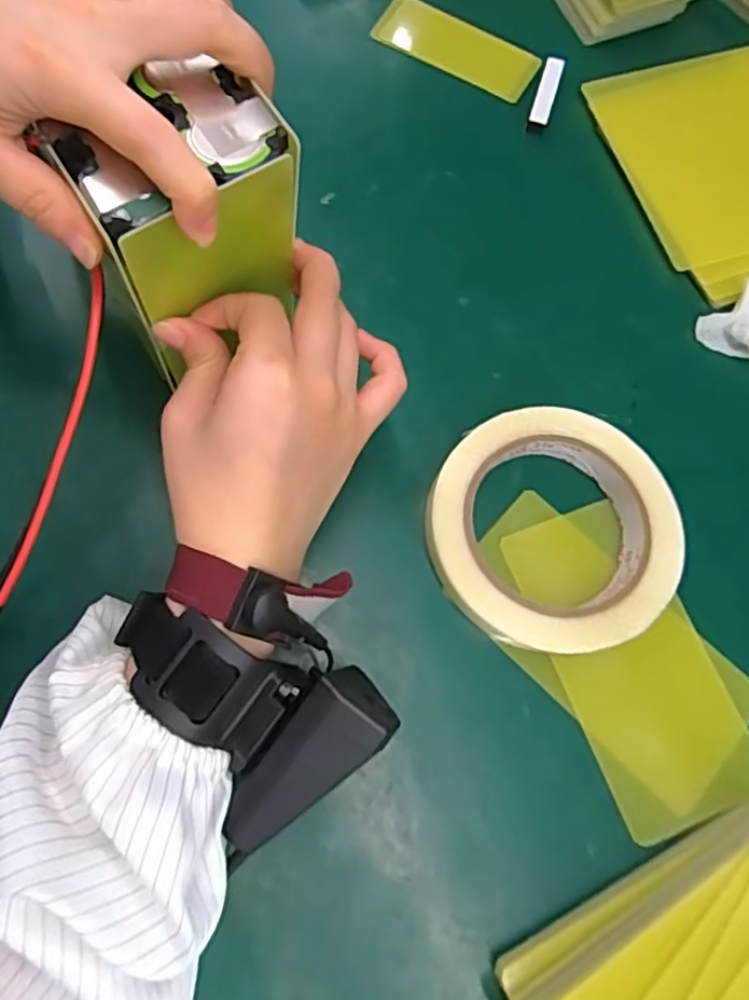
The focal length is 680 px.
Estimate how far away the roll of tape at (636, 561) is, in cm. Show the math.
Opposite edges: (424, 526), (683, 526)
Real span ≈ 12.2 cm
Span in pixels = 683 - 424 = 259 px
Distance from the camera = focal length * real span / span in pixels = 680 * 12.2 / 259 = 32.0 cm
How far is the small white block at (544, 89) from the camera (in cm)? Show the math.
Opposite edges: (556, 57), (535, 130)
Real span ≈ 4.6 cm
Span in pixels = sqrt((556 - 535)^2 + (130 - 57)^2) = 76 px
Distance from the camera = focal length * real span / span in pixels = 680 * 4.6 / 76 = 41.2 cm
